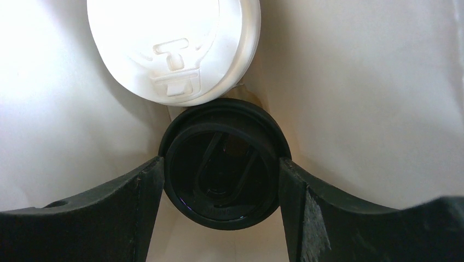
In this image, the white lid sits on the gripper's left.
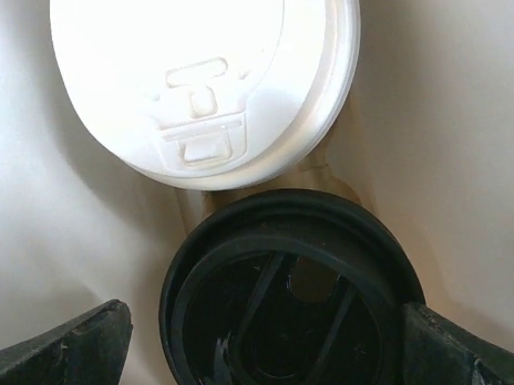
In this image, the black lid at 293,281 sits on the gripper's right.
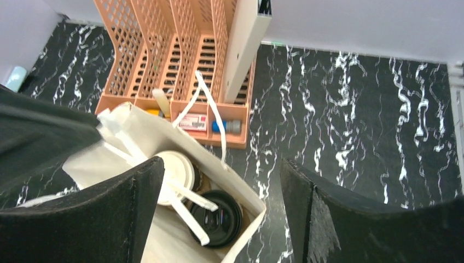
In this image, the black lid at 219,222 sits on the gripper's left.
